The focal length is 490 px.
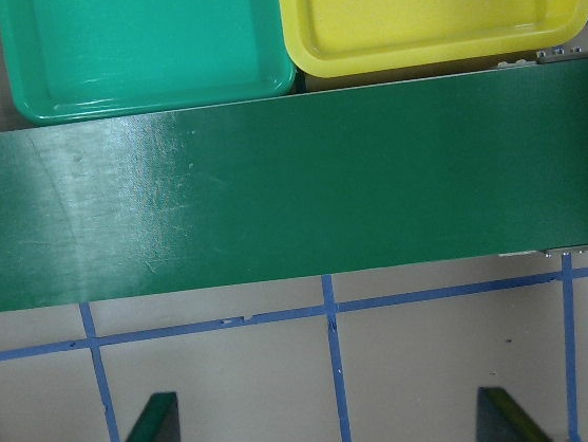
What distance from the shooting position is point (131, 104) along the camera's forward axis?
43.9 centimetres

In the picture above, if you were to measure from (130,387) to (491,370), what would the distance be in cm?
37.5

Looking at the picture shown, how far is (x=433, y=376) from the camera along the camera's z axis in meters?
0.509

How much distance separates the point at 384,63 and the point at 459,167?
11.0 cm

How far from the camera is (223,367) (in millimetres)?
506

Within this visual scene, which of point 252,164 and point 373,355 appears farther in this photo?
point 373,355

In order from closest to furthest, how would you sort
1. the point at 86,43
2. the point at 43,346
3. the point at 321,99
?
1. the point at 321,99
2. the point at 86,43
3. the point at 43,346

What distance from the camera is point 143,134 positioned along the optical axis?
0.393 metres

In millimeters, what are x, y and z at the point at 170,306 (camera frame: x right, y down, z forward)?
(-124, 86, 493)

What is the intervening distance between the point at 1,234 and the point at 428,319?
40.0 cm

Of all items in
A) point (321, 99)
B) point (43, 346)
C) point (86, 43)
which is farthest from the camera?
point (43, 346)

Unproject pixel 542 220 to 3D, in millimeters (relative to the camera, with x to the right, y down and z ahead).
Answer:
(203, 0, 403)

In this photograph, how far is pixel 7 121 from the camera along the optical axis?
45.9cm

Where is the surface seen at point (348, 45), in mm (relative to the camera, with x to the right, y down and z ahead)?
(50, -158, 446)

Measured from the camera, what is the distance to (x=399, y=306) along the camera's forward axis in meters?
0.495

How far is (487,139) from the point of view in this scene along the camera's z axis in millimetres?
394

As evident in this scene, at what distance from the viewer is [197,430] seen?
0.519 meters

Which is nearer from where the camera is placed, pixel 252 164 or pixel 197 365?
pixel 252 164

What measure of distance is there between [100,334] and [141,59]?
0.274m

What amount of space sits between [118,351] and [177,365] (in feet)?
0.203

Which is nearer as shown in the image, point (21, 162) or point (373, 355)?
point (21, 162)

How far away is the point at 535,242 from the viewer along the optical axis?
406mm

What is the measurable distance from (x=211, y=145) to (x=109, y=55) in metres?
0.145
